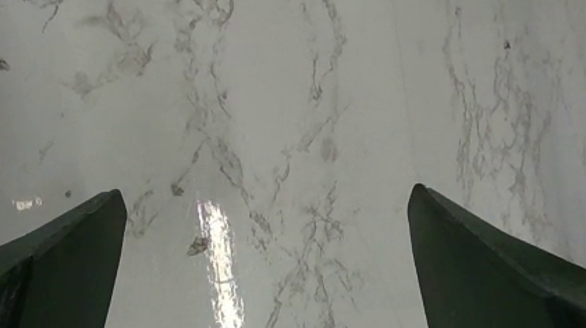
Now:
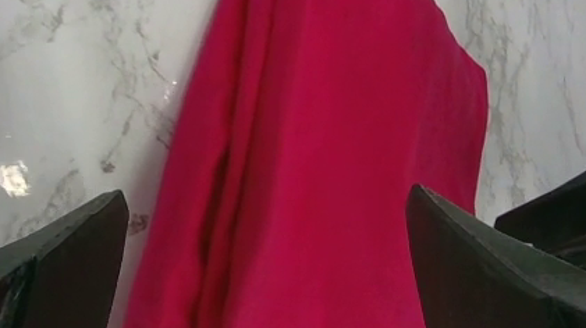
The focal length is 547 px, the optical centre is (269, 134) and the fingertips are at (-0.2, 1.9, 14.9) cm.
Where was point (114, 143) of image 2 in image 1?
[184, 170]
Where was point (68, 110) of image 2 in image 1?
[149, 136]
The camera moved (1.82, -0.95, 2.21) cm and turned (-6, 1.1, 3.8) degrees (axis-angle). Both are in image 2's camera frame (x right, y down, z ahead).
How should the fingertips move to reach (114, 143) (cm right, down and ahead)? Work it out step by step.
Same point in image 1: (184, 170)
Lens distortion: small
With the camera's turn undone = (184, 170) rotated by (6, -1.1, -3.8) degrees = (174, 119)
Parallax in x = 174 − 114 = 60 px
Pixels from centre = 174 − 269 = -95 px
Depth = (focal length × move right − pixels from centre × move ahead) / parallax = (547 × 1.82 − (-95) × 2.21) / 60 = (995.54 − (-209.95)) / 60 = 1205.49 / 60 = 20.1 cm
Right of the camera = (x − centre x) × depth / focal length = (114 − 269) × 20.1 / 547 = -5.7 cm
Down from the camera = (y − centre y) × depth / focal length = (143 − 134) × 20.1 / 547 = 0.3 cm
From the fingertips = (right, down, depth) − fingertips = (-5.7, 0.3, 20.1) − (-0.2, 1.9, 14.9) = (-5.5, -1.6, 5.2) cm
Between the fingers? no
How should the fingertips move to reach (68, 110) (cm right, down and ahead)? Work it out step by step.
Same point in image 1: (149, 136)
Lens distortion: small
With the camera's turn undone = (149, 136) rotated by (6, -1.1, -3.8) degrees = (136, 87)
Parallax in x = 136 − 68 = 68 px
Pixels from centre = 136 − 269 = -133 px
Depth = (focal length × move right − pixels from centre × move ahead) / parallax = (547 × 1.82 − (-133) × 2.21) / 68 = (995.54 − (-293.93)) / 68 = 1289.47 / 68 = 19.0 cm
Right of the camera = (x − centre x) × depth / focal length = (68 − 269) × 19.0 / 547 = -7.0 cm
Down from the camera = (y − centre y) × depth / focal length = (110 − 134) × 19.0 / 547 = -0.8 cm
From the fingertips = (right, down, depth) − fingertips = (-7.0, -0.8, 19.0) − (-0.2, 1.9, 14.9) = (-6.8, -2.7, 4.1) cm
Between the fingers? no
